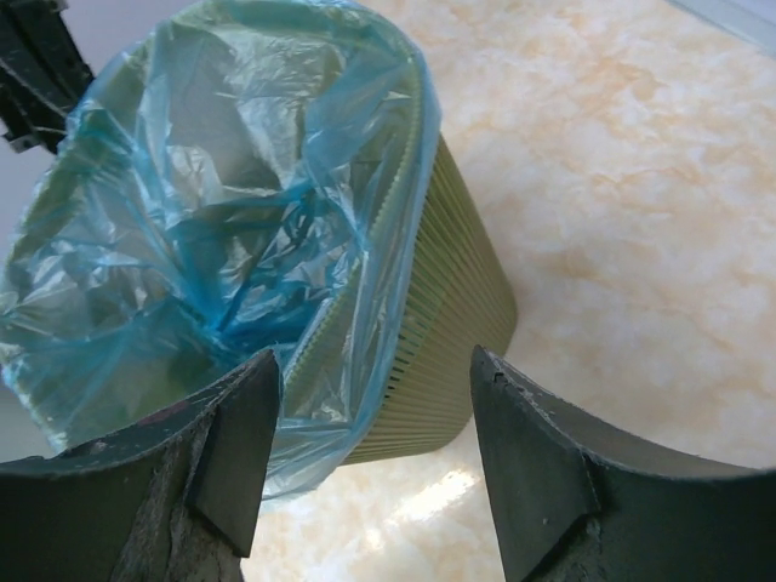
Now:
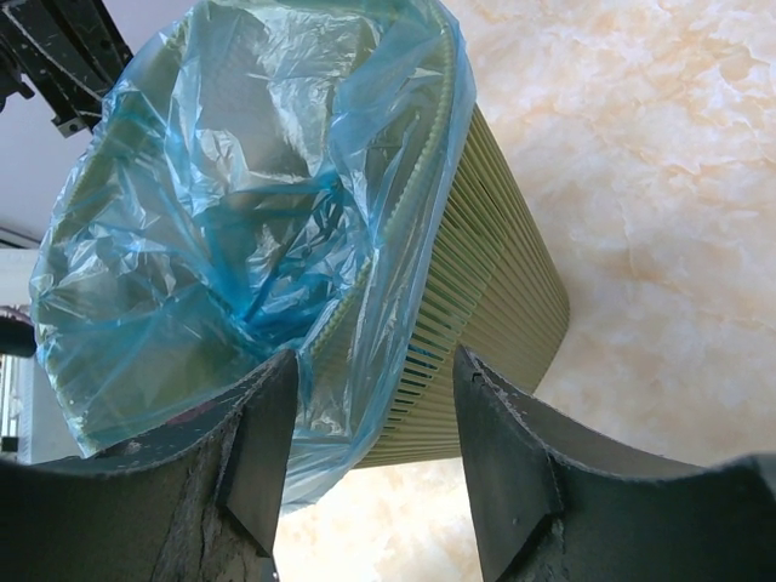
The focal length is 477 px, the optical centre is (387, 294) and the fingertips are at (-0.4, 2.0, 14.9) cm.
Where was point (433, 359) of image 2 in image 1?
[405, 354]
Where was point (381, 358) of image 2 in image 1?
[374, 349]
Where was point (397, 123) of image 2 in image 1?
[375, 140]
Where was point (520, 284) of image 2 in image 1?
[476, 284]
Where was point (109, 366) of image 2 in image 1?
[84, 382]
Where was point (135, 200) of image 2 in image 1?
[102, 214]
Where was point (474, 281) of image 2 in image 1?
[440, 281]
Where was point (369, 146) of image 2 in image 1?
[352, 160]
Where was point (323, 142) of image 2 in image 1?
[294, 157]
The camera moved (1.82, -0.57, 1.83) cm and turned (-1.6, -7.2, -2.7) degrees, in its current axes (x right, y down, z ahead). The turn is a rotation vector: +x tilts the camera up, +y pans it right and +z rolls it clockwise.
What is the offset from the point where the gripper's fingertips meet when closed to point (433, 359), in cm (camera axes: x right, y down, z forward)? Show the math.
In image 1: (405, 354)
Lens distortion: small
Without the rotation = (405, 354) rotated by (1.6, 7.2, 2.7) degrees = (463, 343)
Disparity in x = 463 - 433 = 30 px
Pixels from centre = 463 - 387 = 76 px
Depth = (focal length * move right - pixels from centre * move ahead) / disparity = (477 * 1.82 - 76 * 1.83) / 30 = (868.14 - 139.08) / 30 = 729.06 / 30 = 24.3 cm
Right of the camera = (x - centre x) * depth / focal length = (433 - 387) * 24.3 / 477 = 2.3 cm
Down from the camera = (y - centre y) * depth / focal length = (359 - 294) * 24.3 / 477 = 3.3 cm
From the fingertips = (right, down, depth) - fingertips = (2.3, 3.3, 24.3) - (-0.4, 2.0, 14.9) = (2.7, 1.3, 9.4) cm
Between the fingers? no
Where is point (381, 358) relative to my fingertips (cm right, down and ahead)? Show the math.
In image 1: (374, 349)
Lens distortion: small
Without the rotation = (374, 349) rotated by (1.6, 7.2, 2.7) degrees = (432, 336)
Disparity in x = 432 - 381 = 51 px
Pixels from centre = 432 - 387 = 45 px
Depth = (focal length * move right - pixels from centre * move ahead) / disparity = (477 * 1.82 - 45 * 1.83) / 51 = (868.14 - 82.35) / 51 = 785.79 / 51 = 15.4 cm
Right of the camera = (x - centre x) * depth / focal length = (381 - 387) * 15.4 / 477 = -0.2 cm
Down from the camera = (y - centre y) * depth / focal length = (358 - 294) * 15.4 / 477 = 2.1 cm
From the fingertips = (right, down, depth) - fingertips = (-0.2, 2.1, 15.4) - (-0.4, 2.0, 14.9) = (0.2, 0.1, 0.5) cm
Between the fingers? yes
